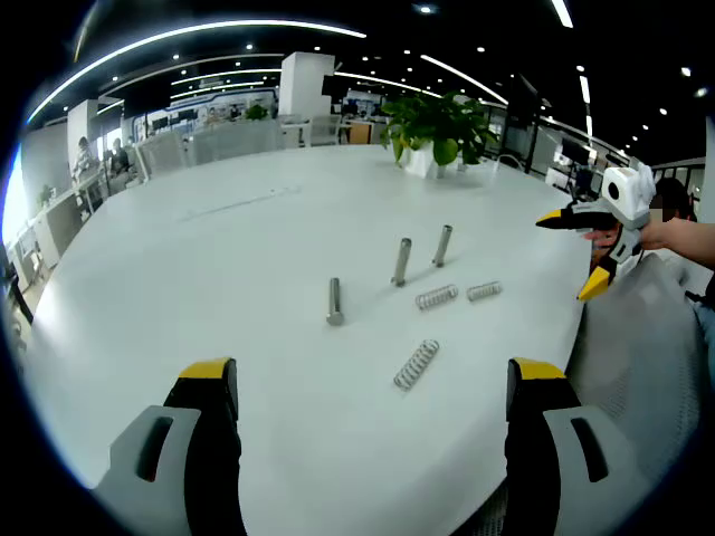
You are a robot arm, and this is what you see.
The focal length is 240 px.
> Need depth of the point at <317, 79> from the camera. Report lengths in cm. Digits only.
400.4
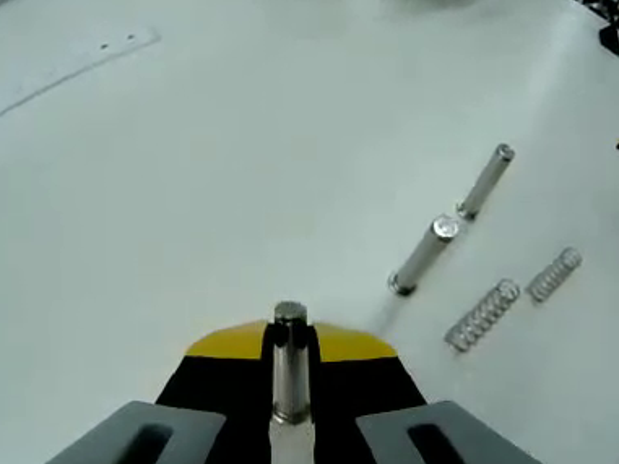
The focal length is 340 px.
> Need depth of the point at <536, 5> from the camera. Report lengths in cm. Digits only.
63.3
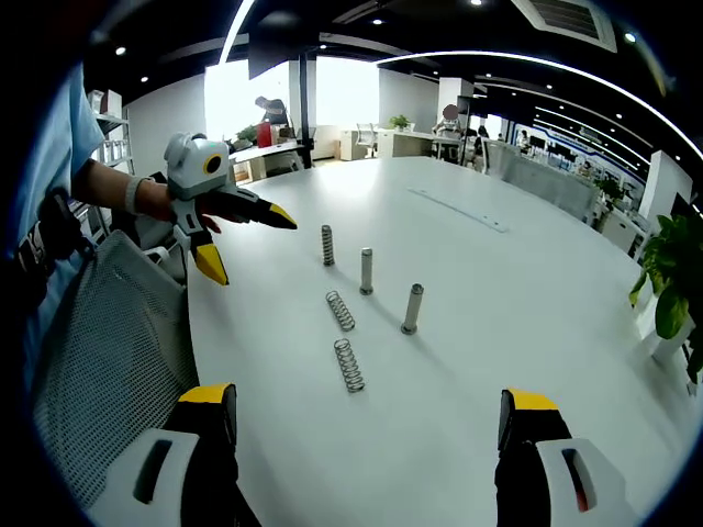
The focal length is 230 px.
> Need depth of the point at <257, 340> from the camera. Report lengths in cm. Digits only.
22.5
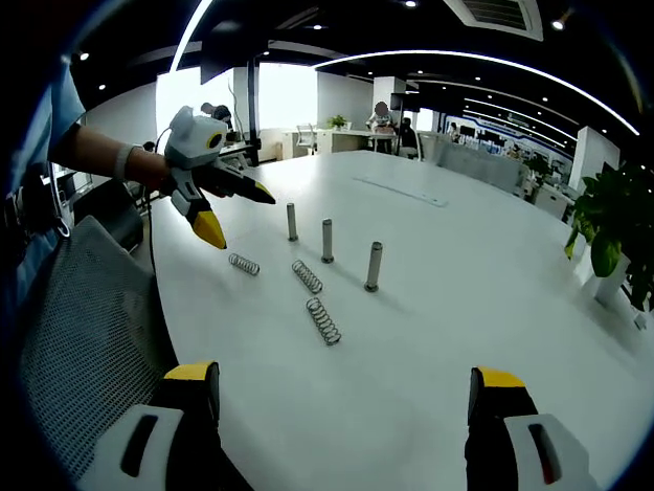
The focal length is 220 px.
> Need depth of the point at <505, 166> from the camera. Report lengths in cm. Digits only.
74.0
